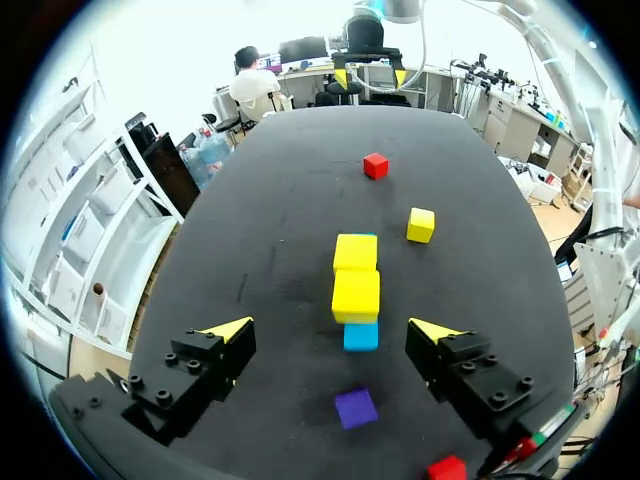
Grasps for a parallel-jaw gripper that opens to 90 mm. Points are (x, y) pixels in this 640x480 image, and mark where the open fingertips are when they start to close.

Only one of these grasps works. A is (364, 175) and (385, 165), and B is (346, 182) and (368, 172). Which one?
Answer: A

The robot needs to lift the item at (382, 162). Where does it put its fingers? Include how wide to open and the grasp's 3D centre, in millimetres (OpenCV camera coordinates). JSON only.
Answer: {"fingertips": [[358, 177], [390, 164]], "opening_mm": 70, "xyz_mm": [78, -128, 341]}

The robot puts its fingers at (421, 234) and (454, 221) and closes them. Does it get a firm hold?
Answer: No

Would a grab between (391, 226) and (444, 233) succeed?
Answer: Yes

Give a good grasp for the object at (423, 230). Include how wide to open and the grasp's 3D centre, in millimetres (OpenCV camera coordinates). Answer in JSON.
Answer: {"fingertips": [[399, 226], [436, 234]], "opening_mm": 53, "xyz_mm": [116, -19, 259]}

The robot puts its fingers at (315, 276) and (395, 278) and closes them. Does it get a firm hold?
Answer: Yes

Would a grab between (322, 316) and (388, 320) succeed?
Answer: Yes

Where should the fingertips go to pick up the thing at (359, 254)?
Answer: [[323, 286], [388, 286]]

